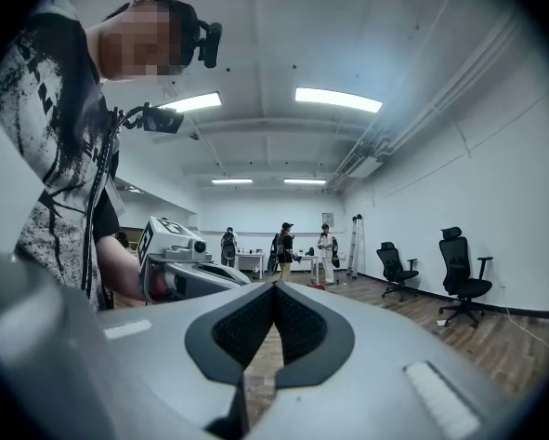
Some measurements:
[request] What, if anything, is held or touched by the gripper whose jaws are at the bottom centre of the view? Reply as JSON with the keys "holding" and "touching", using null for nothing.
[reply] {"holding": null, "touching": null}
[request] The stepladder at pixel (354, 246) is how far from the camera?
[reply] It's 3.83 m away.
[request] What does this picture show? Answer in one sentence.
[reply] It shows a gripper's view of a bright indoor room, with a person wearing head-mounted gear close by on the left, and other people, tables, a ladder and black office chairs in the background.
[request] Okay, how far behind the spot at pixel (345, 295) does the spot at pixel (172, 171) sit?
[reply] The spot at pixel (172, 171) sits 1.04 m further back.
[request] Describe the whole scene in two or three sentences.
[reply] A wide-angle view shows a white-walled room with a wood-look floor and bright ceiling lights, seen past the dark-tipped jaws of a pale gripper. On the left, a person in a black and white patterned top, with a device on their head and their face blurred, is beside another gripper-like device. Farther back, several people stand near tables and a ladder, and two black office chairs are by the right wall.
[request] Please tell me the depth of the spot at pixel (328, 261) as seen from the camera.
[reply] About 3.36 m.
